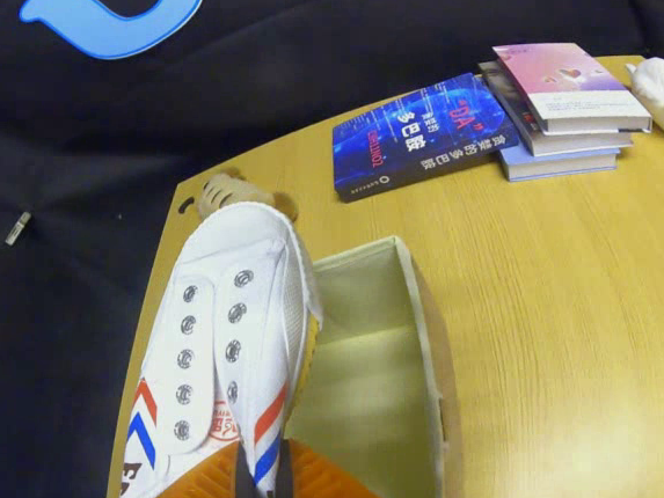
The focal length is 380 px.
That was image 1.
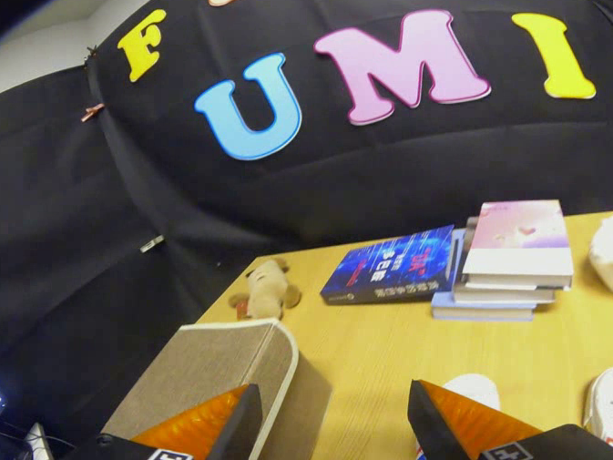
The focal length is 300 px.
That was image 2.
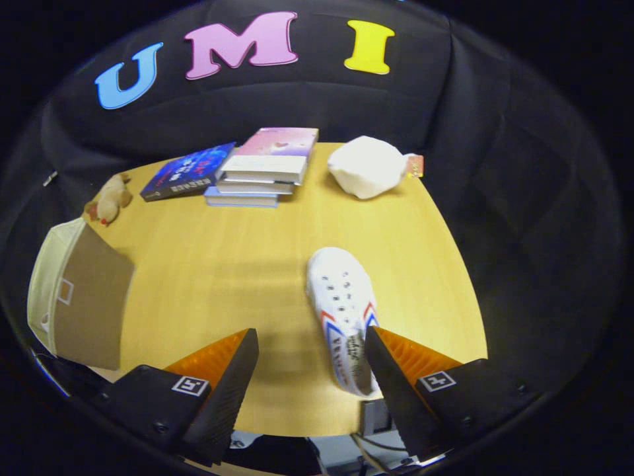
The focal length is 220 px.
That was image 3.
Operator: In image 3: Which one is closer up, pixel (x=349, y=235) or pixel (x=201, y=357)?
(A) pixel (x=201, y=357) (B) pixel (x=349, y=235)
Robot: A
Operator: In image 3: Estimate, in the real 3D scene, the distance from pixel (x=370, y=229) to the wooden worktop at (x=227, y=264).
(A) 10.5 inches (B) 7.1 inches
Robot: A
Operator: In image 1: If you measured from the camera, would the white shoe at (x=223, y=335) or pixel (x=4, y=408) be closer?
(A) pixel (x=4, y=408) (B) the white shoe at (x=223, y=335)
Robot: B
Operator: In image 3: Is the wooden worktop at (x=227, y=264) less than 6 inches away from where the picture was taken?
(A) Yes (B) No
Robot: B
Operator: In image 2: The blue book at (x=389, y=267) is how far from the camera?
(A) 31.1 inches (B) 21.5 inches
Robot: B
